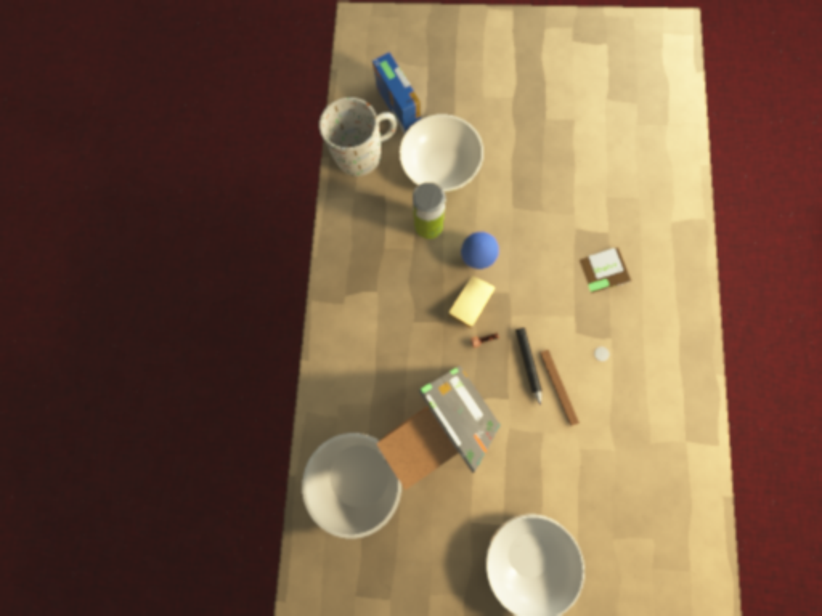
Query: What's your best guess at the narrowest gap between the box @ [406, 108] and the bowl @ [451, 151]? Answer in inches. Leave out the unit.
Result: 0.5
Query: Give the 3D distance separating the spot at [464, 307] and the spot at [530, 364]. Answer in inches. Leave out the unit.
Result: 5.9
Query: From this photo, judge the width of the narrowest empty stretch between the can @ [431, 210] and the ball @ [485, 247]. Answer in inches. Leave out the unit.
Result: 1.9
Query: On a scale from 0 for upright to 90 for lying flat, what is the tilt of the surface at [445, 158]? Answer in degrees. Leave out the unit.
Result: 90
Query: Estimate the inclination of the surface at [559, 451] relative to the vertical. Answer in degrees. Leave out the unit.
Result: 90
